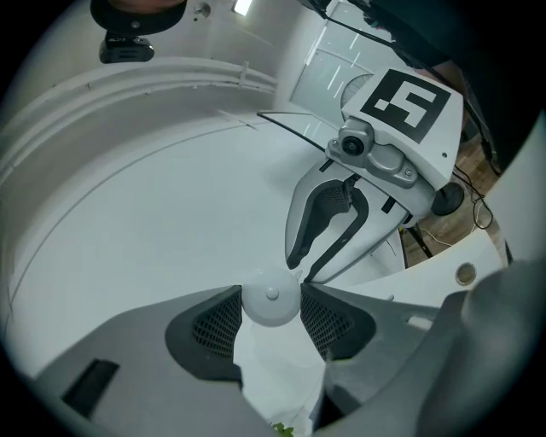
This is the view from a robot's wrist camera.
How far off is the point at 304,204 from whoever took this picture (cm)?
13.0 cm
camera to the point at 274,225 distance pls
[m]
0.620 m
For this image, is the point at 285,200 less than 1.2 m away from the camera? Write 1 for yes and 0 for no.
1
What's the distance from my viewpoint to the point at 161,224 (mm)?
446 mm
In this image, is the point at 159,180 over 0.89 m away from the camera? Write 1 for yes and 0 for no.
0
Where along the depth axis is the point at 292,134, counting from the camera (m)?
1.505 m
